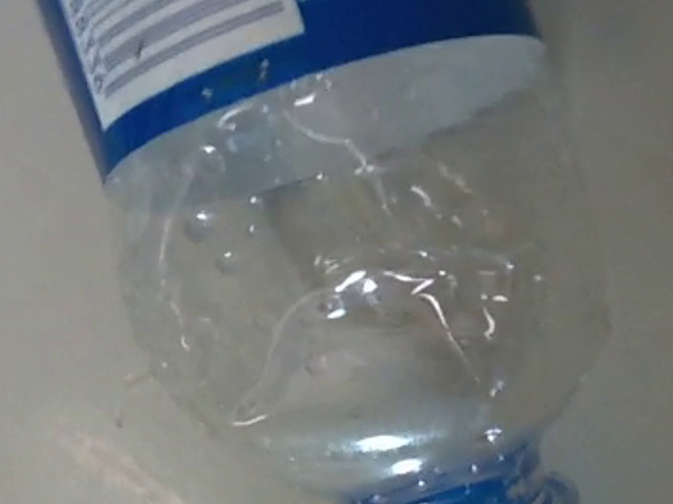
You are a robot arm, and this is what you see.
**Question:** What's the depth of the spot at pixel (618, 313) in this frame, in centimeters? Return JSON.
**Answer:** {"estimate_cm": 11.0}

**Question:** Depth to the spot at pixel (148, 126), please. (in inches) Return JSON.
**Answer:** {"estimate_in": 3.1}

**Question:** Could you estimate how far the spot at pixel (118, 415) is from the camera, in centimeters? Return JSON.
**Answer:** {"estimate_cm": 13.0}

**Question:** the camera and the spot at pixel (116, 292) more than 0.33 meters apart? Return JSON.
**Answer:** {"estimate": false}

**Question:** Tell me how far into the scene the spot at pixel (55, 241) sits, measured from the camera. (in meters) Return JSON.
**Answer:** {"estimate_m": 0.135}

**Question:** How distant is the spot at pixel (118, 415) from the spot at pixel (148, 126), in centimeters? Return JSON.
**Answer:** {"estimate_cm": 6.9}

